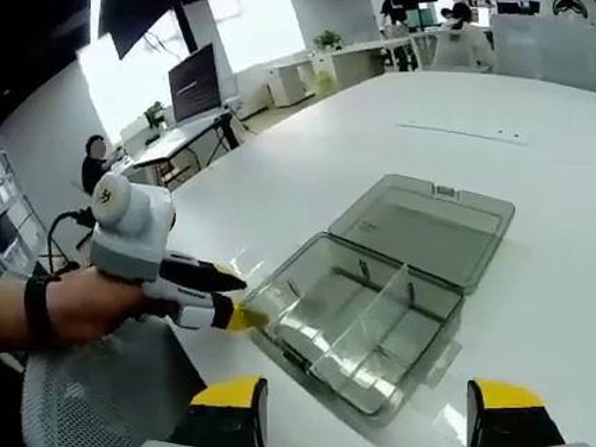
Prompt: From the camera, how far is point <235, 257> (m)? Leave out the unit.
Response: 0.42

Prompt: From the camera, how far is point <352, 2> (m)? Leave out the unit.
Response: 4.88

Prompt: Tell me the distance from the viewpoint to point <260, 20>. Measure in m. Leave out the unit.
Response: 4.35

